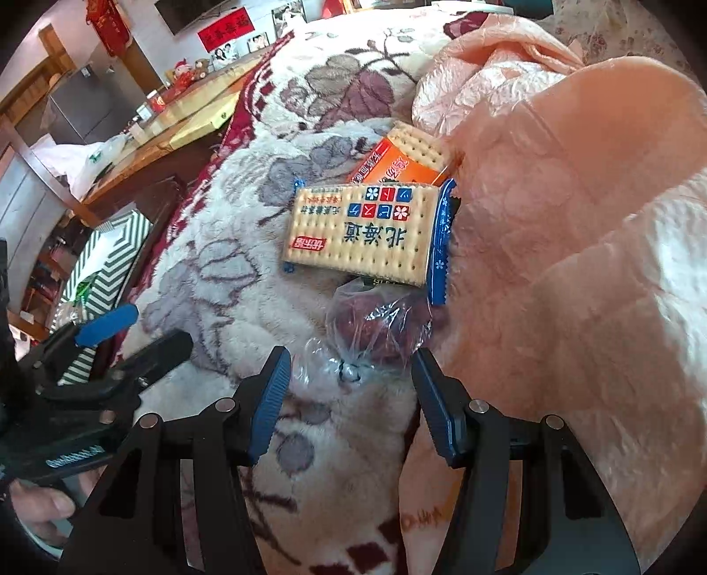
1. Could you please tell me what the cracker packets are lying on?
A flowered blanket
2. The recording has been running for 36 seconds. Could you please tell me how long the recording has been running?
The recording has been running for 36 seconds.
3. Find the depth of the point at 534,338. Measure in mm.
Looks like 98mm.
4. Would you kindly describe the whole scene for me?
A black gripper with two blue-lined jaws is held over a soft floral blanket with some wrapped snacks on it. Crumpled peach material lies along the right side. In the background there is a cluttered wooden counter, with red decorations on and near the wall.
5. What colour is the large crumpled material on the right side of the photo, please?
Peach pink
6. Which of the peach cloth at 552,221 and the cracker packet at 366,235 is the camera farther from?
The cracker packet is more distant.
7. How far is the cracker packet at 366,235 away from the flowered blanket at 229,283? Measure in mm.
Just about 122mm.
